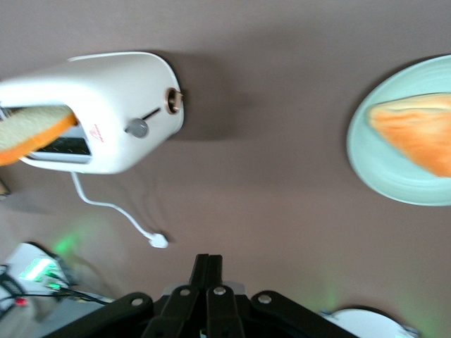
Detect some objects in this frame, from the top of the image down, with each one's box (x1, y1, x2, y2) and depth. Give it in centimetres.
1. light blue plate: [347, 56, 451, 206], 37.7 cm
2. bread slice: [369, 93, 451, 177], 31.0 cm
3. bread slice: [0, 106, 77, 165], 30.5 cm

